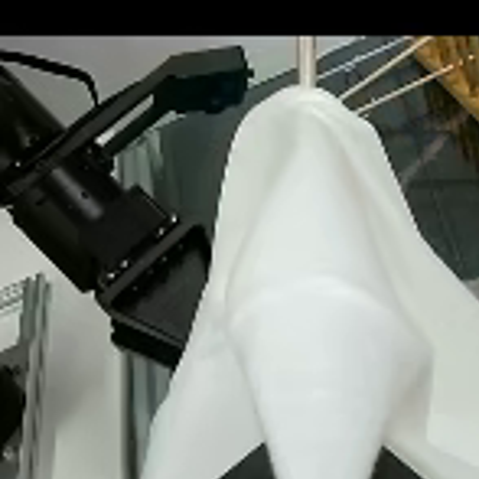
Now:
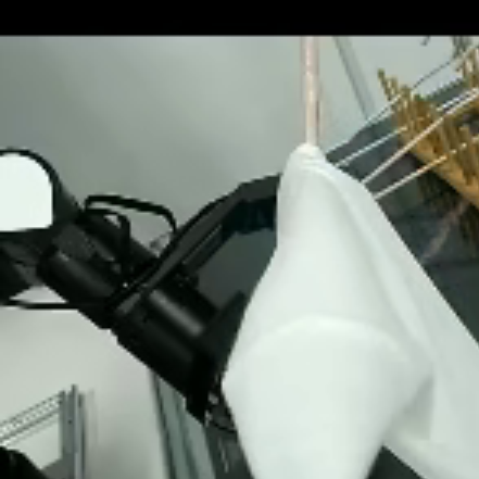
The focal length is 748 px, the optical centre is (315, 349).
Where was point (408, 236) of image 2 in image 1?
[403, 146]
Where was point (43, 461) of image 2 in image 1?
[1, 347]
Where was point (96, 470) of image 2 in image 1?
[52, 361]
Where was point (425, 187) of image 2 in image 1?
[428, 96]
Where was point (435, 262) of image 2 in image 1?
[427, 175]
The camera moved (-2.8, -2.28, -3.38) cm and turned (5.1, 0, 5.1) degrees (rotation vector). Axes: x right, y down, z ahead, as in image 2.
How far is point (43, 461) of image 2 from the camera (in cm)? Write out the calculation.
In image 1: (1, 347)
Lens distortion: small
Corrected for the turn = (1, 347) rotated by (-5.1, 0, -5.1) degrees = (3, 442)
Parallax in x = 3 - 43 = -40 px
Pixels from centre = 3 - 315 = -312 px
Depth = (focal length * move right - pixels from centre * move ahead) / parallax = (748 * (-2.8) - (-312) * (-3.38)) / (-40) = (-2094.4 - 1054.56) / (-40) = -3148.96 / (-40) = 78.7 cm
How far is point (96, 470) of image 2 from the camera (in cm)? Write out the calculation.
In image 1: (52, 361)
Lens distortion: small
Corrected for the turn = (52, 361) rotated by (-5.1, 0, -5.1) degrees = (55, 451)
Parallax in x = 55 - 96 = -41 px
Pixels from centre = 55 - 315 = -260 px
Depth = (focal length * move right - pixels from centre * move ahead) / parallax = (748 * (-2.8) - (-260) * (-3.38)) / (-41) = (-2094.4 - 878.8) / (-41) = -2973.2 / (-41) = 72.5 cm
